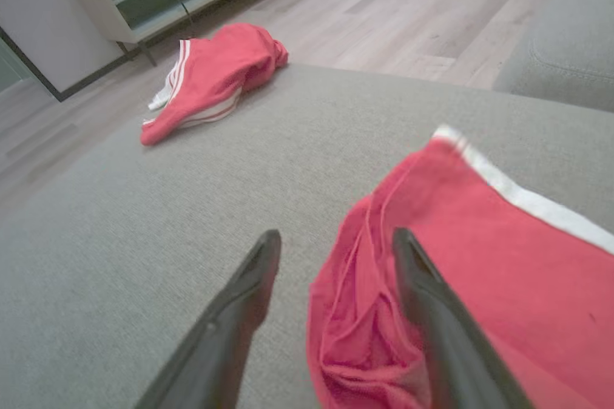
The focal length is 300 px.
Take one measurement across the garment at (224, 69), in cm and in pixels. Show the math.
True size ≈ 21.4 cm
Opposite edges: (154, 97), (284, 47)
Size in pixels = √((284 - 154)² + (97 - 47)²) = 139 px
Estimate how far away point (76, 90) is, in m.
1.67
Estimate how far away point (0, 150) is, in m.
1.44
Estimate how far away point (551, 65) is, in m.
0.37
